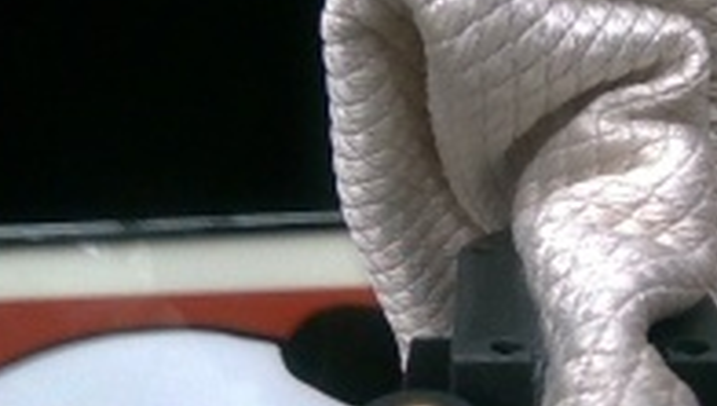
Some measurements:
> Estimate how far from the lens point (700,309) is. In cm, please.
8.2 centimetres
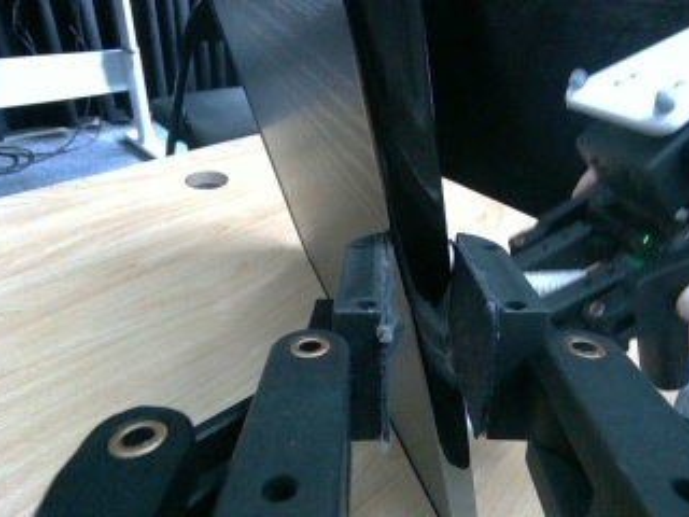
> Estimate how far from the lens point (35,322) is. In cm, please.
36.3 centimetres
